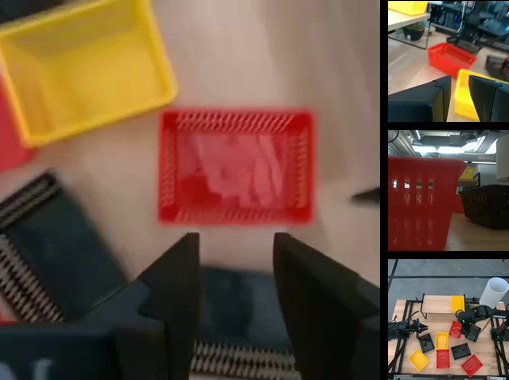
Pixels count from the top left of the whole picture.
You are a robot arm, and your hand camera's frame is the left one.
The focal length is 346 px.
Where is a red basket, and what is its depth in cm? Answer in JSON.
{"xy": [235, 167], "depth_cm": 38.0}
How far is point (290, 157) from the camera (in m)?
0.379
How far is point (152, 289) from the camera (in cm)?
6.7
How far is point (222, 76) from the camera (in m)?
0.381
